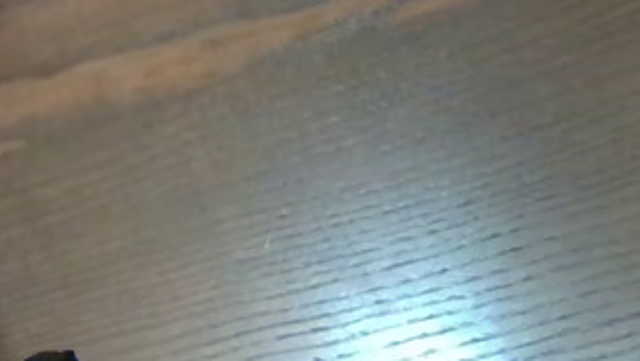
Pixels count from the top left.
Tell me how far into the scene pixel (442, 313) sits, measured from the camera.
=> 23.7cm
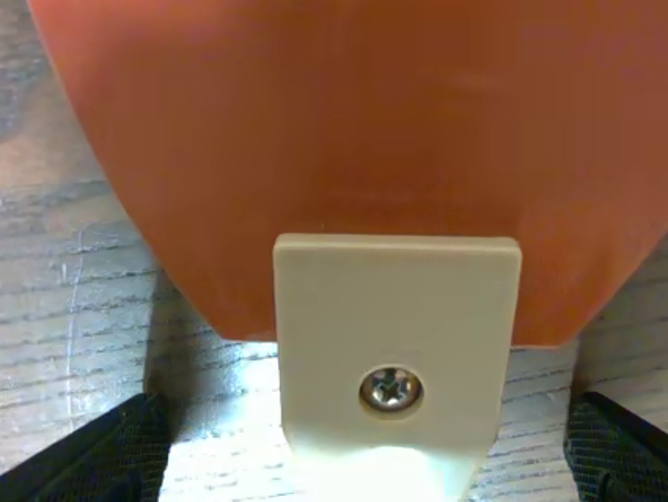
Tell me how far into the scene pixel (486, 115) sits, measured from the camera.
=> 6.5cm
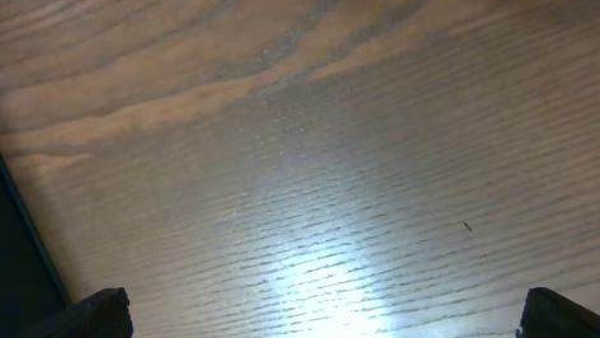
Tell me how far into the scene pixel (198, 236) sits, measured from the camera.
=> 25.2cm
